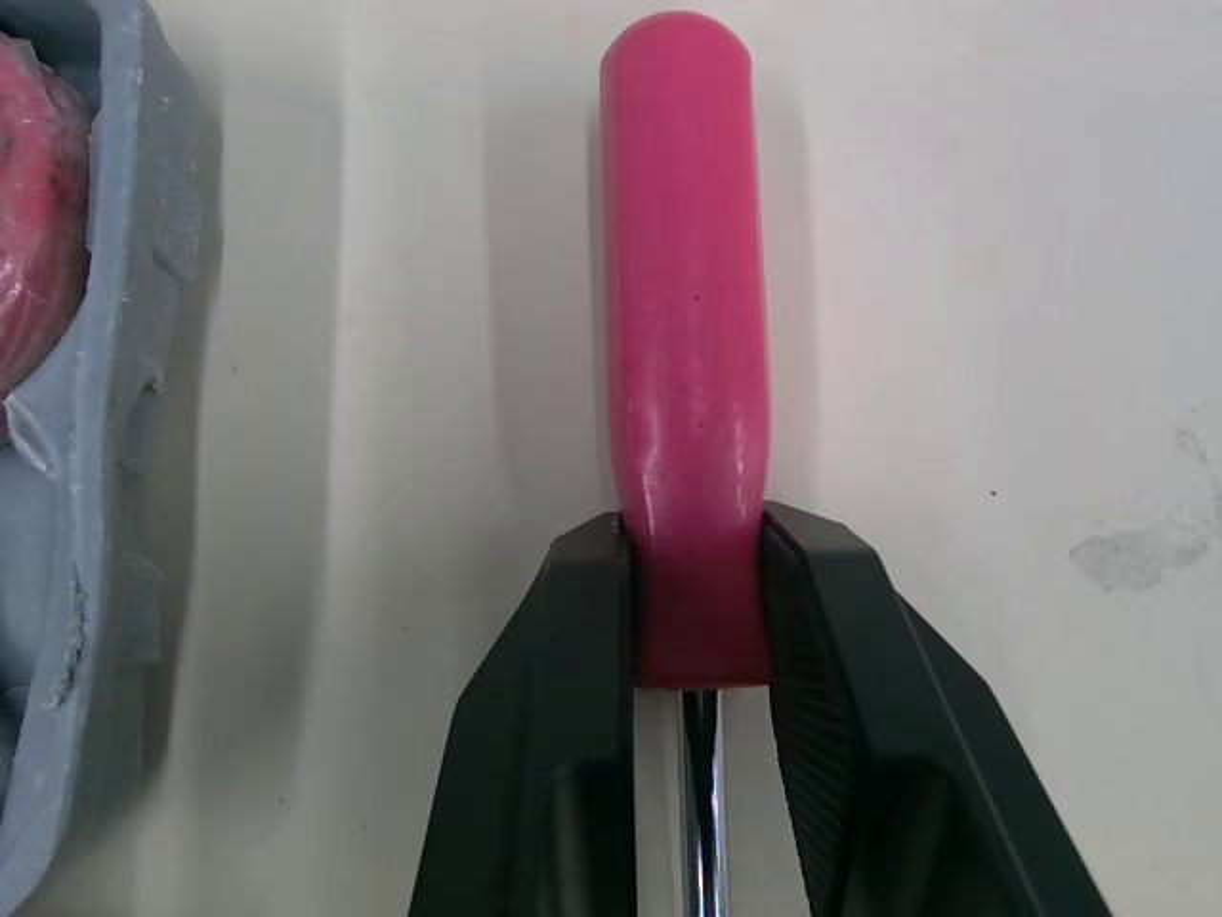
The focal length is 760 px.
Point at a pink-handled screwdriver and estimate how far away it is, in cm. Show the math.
Pixel: (690, 381)
Endpoints: (615, 467), (766, 462)
Size in the image = √((766 − 615)² + (467 − 462)²) = 151 px
Actual size ≈ 1.8 cm
Distance = focal length × actual size ÷ size in the image = 760 × 1.8 ÷ 151 = 9.1 cm
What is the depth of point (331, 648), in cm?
10.0
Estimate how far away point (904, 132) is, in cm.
11.4
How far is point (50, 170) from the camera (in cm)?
9.1
